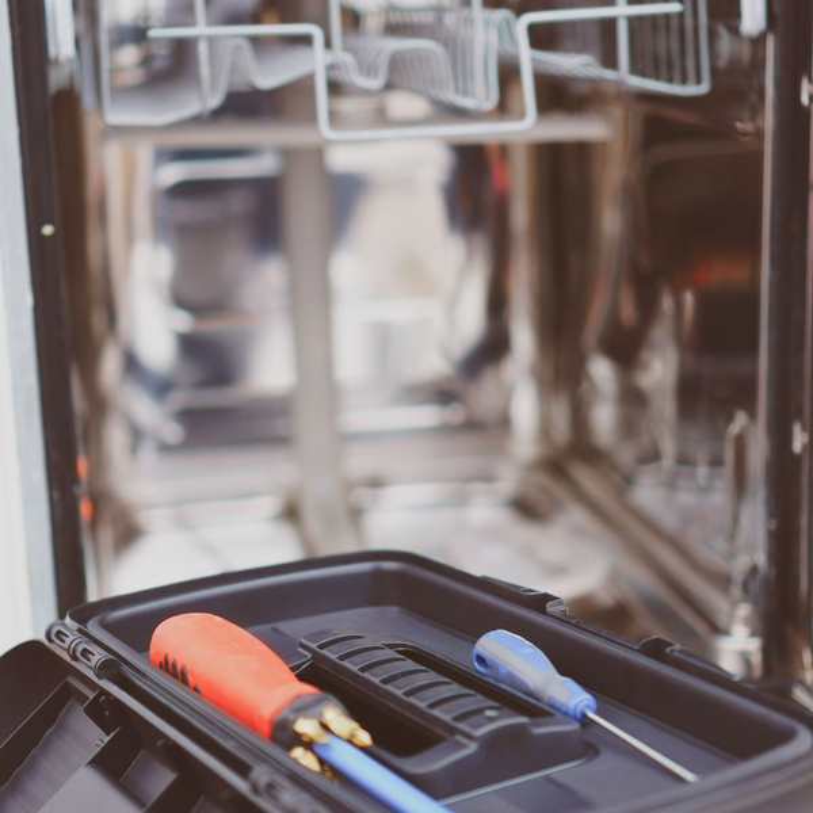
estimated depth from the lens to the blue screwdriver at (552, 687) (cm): 87.7
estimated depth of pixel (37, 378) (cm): 110.9
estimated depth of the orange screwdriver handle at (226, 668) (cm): 88.2
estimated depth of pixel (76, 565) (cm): 114.4
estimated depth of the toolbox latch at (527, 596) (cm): 97.0
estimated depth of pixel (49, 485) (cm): 112.6
